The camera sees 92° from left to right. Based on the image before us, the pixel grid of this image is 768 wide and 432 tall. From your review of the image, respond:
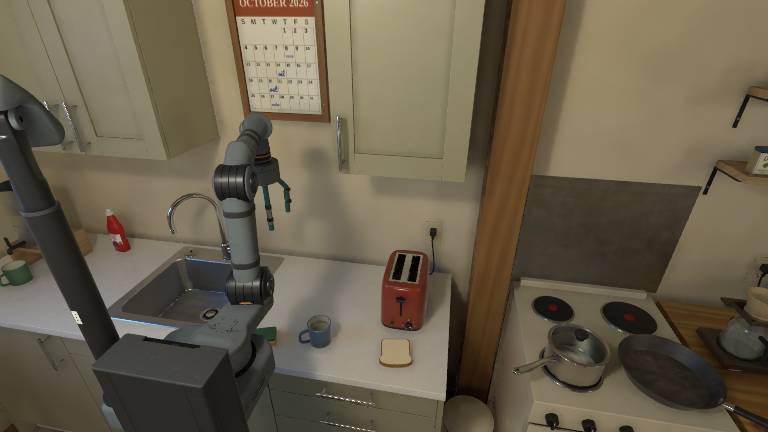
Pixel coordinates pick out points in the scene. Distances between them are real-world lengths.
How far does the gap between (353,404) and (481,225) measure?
2.582ft

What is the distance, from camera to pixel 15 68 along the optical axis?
1.255m

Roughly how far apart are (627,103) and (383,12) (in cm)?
87.5

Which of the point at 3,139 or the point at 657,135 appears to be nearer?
the point at 3,139

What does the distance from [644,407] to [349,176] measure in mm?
1256

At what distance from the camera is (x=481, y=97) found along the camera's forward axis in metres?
1.328

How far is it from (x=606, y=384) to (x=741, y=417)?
1.175 feet

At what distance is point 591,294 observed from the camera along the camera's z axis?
1.554 meters

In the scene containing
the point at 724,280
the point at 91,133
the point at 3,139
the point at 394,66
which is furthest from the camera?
the point at 724,280

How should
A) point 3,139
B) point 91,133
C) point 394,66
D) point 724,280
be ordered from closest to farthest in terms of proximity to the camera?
point 3,139 < point 394,66 < point 91,133 < point 724,280

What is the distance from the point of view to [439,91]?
103.8cm

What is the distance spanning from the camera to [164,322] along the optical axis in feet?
4.596

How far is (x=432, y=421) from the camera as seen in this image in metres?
1.270

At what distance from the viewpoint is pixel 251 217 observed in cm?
93.1

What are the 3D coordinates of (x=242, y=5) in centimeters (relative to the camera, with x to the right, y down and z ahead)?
(-50.1, -74.5, 132.5)

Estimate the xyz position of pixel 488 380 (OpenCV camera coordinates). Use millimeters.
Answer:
(493, 776, 1767)

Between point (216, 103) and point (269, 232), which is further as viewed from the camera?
point (269, 232)

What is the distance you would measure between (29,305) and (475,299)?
1789 millimetres

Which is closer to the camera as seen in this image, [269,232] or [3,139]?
[3,139]

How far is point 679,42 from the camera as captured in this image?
1149mm

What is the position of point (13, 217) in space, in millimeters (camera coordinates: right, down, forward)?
(-1542, 6, 1559)

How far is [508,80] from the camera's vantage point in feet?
3.803

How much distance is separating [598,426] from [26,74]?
7.054 ft
